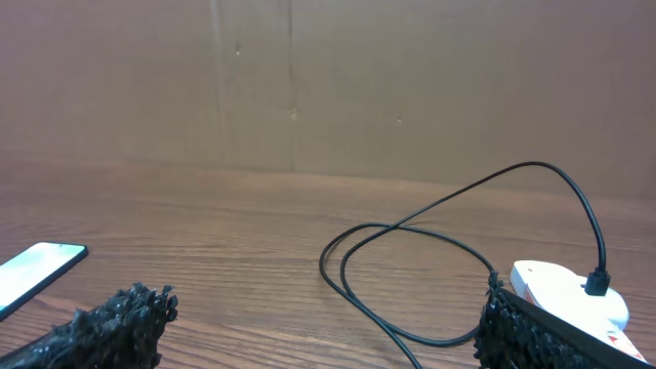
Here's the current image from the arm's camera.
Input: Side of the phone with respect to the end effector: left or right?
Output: left
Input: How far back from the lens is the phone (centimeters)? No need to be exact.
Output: 39
